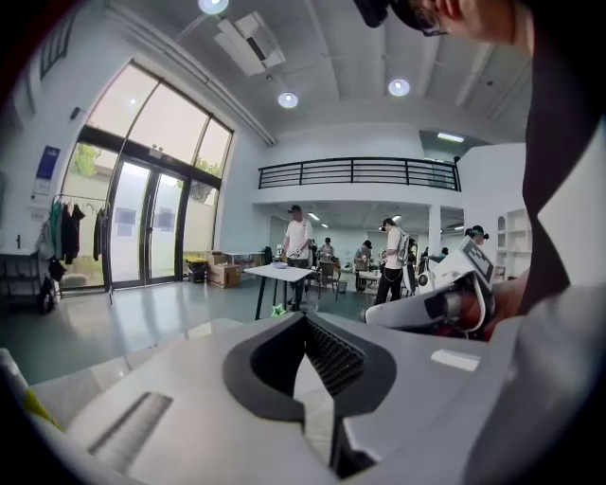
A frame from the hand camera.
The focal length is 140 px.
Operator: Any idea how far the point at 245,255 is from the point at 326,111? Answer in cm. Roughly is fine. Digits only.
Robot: 518
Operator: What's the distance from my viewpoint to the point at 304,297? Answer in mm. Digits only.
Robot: 2833
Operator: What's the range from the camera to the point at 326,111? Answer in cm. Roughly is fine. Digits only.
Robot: 364
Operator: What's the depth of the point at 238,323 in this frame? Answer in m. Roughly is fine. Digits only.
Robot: 0.59
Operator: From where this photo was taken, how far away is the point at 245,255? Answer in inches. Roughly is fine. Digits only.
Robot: 151
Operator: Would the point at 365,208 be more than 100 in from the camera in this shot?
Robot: yes
